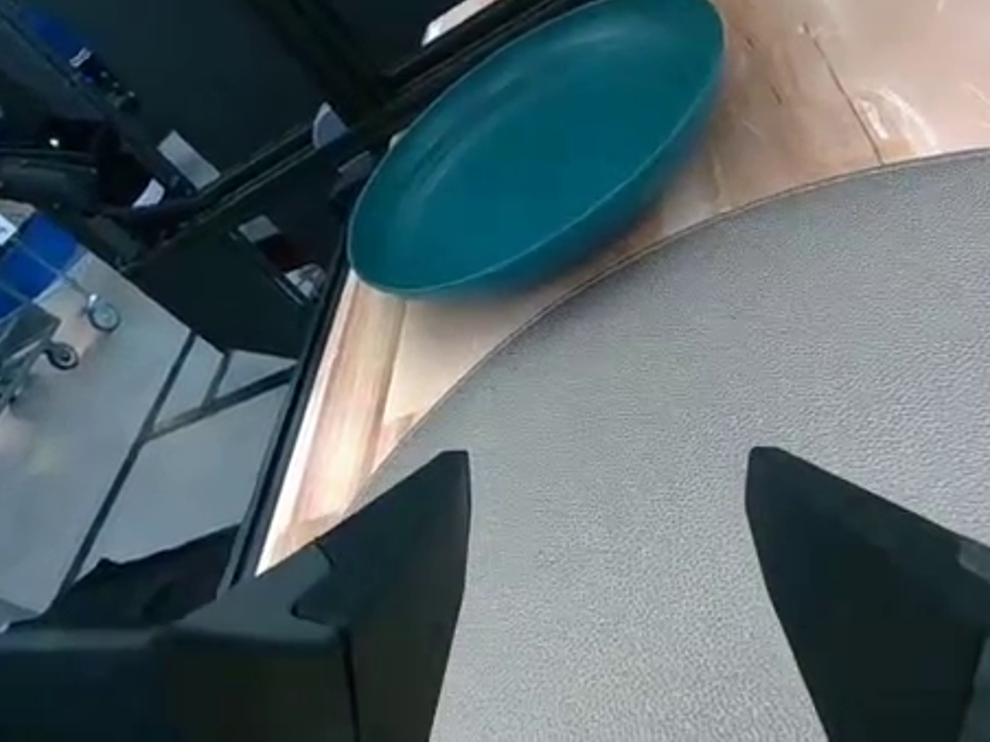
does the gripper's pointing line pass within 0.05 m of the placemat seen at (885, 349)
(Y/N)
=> N
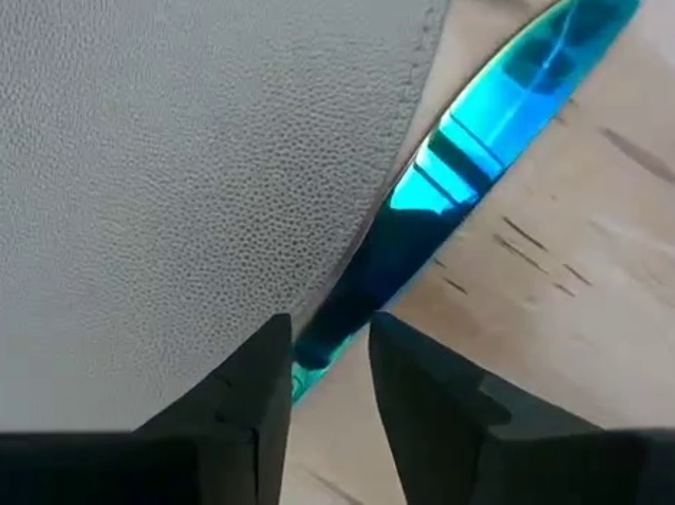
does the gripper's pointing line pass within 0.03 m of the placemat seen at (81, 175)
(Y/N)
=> N
